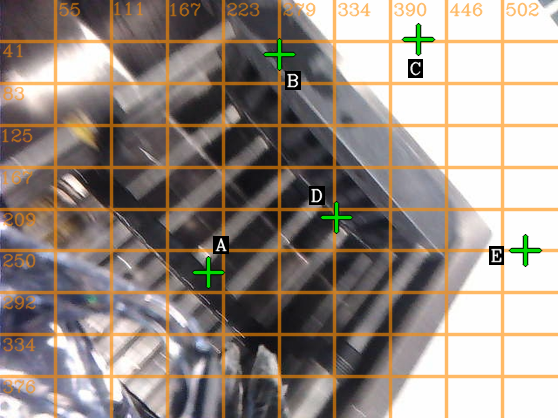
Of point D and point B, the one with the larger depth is point D.
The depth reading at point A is 269 mm.
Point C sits 307 mm from the camera.
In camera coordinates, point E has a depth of 303 mm.
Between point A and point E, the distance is 238 mm.
